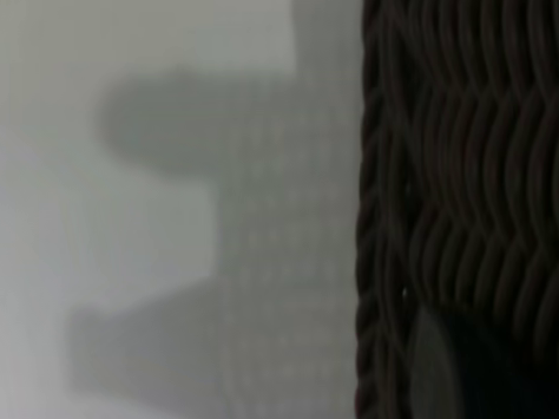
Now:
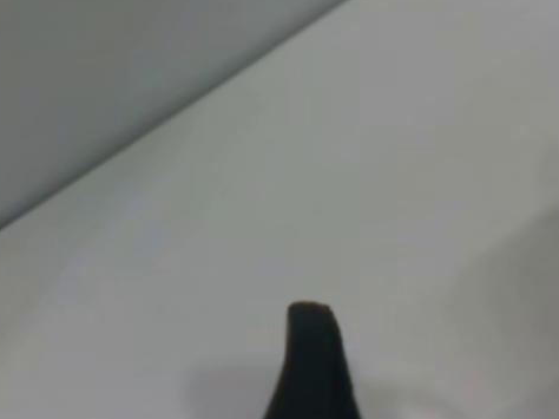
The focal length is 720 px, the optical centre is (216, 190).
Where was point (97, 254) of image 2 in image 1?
out of view
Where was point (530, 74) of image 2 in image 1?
out of view
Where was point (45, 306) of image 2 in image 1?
out of view
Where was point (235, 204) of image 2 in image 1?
out of view
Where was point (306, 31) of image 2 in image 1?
out of view
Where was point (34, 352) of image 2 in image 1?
out of view
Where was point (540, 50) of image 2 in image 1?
out of view
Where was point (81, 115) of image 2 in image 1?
out of view
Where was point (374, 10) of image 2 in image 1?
out of view
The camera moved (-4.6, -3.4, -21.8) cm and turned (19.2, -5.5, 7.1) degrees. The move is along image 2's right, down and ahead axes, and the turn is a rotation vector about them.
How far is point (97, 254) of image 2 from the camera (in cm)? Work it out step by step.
In image 1: out of view, so can't triangulate
Depth: about 48.1 cm
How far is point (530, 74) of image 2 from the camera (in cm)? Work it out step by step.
In image 1: out of view, so can't triangulate
Depth: about 47.3 cm
